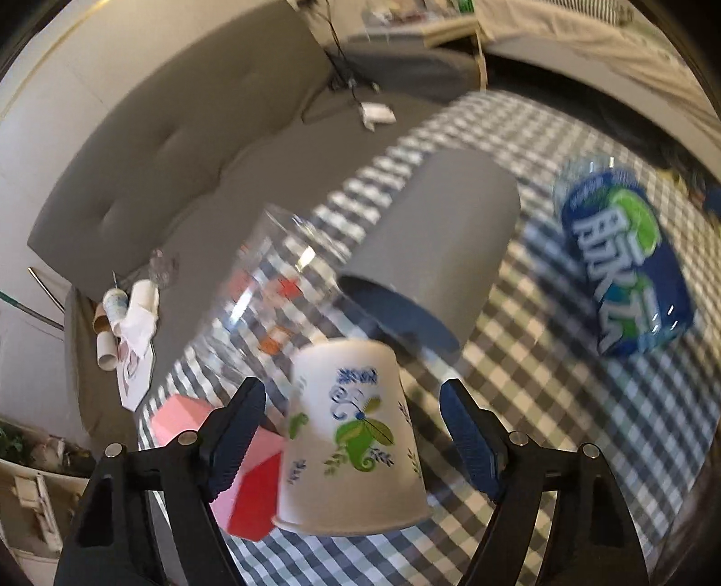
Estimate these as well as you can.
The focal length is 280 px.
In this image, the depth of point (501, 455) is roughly 6.1 cm.
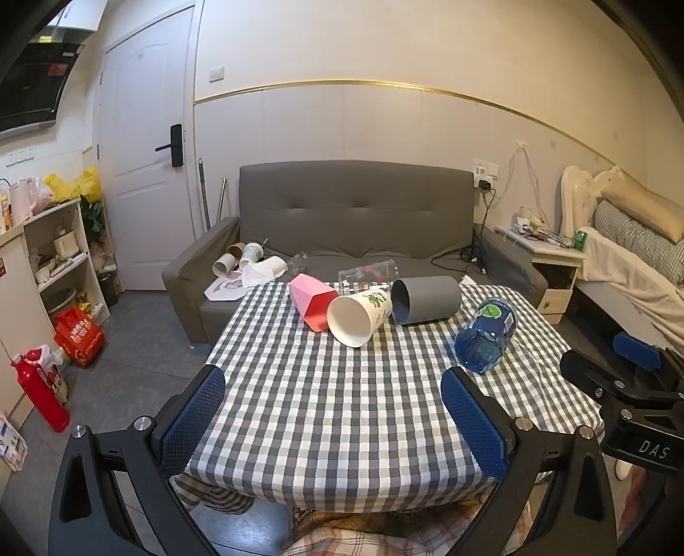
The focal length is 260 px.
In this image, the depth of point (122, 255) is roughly 143.3 cm.
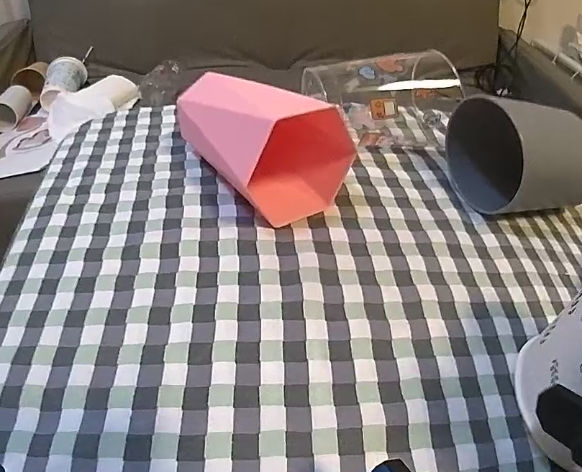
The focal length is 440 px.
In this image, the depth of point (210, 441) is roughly 13.8 cm.
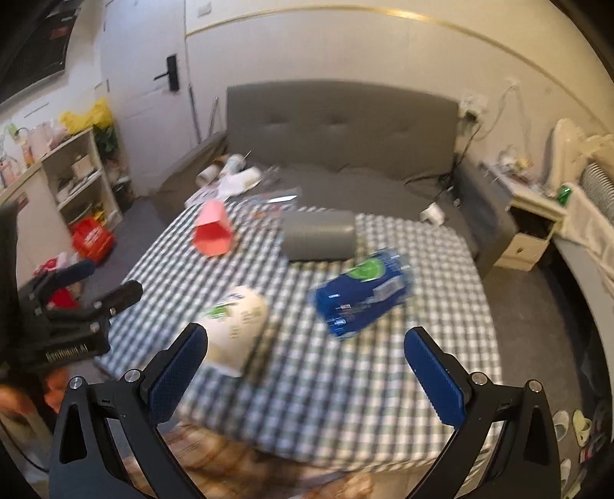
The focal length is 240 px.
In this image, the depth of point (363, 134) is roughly 95.7 cm.
